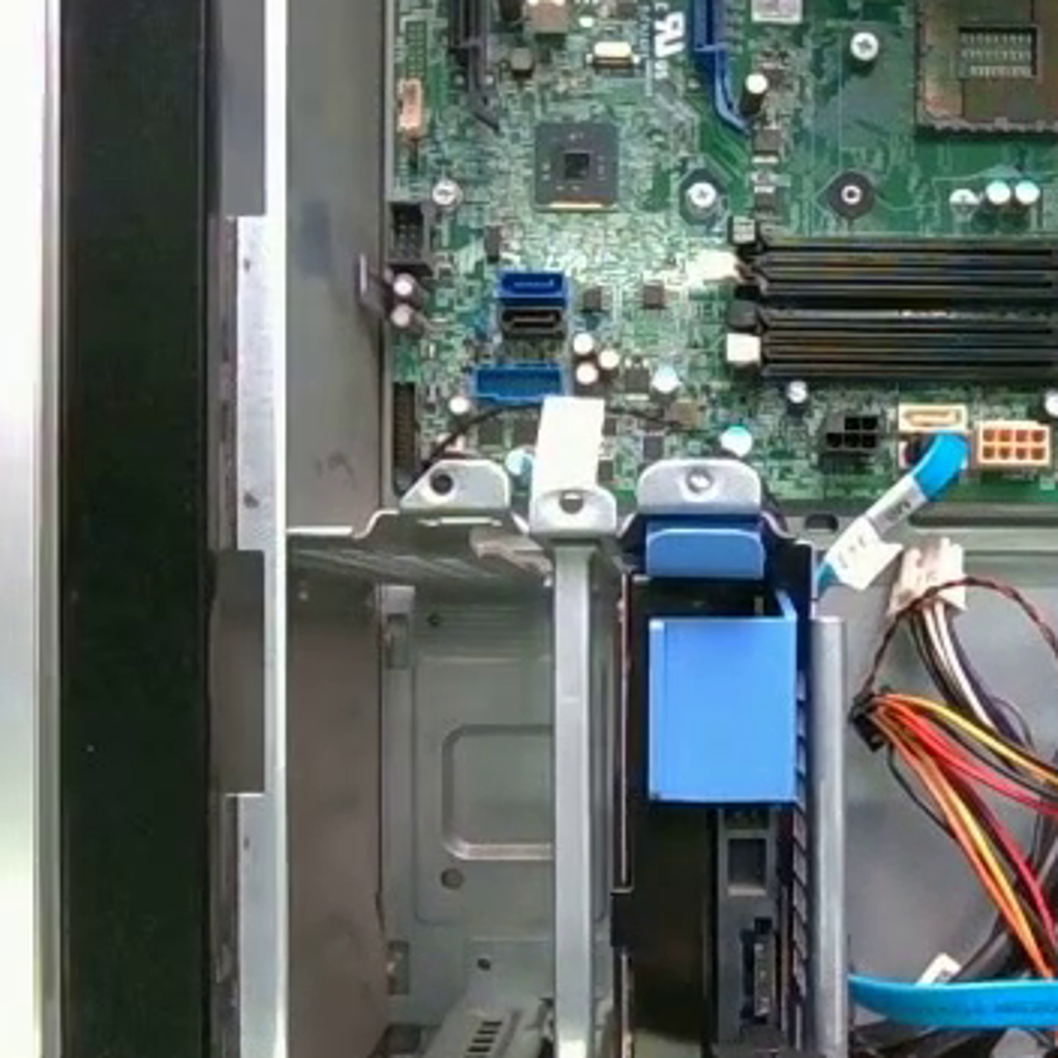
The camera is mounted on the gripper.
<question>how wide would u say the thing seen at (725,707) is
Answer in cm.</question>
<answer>2.1 cm.</answer>
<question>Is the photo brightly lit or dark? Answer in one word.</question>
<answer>Bright</answer>
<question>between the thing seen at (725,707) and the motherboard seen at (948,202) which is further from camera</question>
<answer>The motherboard.</answer>
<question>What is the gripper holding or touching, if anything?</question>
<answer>No gripper can be seen in the photo, and nothing is visibly being held.</answer>
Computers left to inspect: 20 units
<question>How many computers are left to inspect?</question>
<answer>There are 20 units left to inspect.</answer>
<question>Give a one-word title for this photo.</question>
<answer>Hardware</answer>
